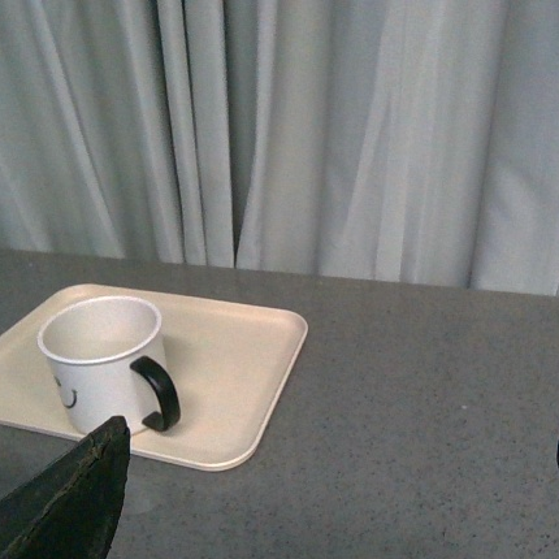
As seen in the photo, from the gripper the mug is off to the left.
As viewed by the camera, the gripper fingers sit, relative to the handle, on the right.
